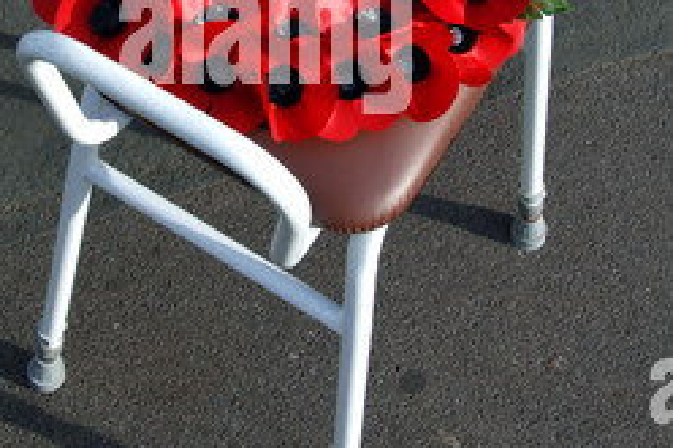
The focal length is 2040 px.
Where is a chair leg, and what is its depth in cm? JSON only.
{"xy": [351, 403], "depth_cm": 173.8}
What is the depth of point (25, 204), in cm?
214.2
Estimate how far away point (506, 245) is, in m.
2.108
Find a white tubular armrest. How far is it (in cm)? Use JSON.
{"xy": [156, 112], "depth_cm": 146.2}
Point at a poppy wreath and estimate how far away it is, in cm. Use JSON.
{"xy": [297, 28], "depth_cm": 159.8}
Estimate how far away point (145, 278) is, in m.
2.088
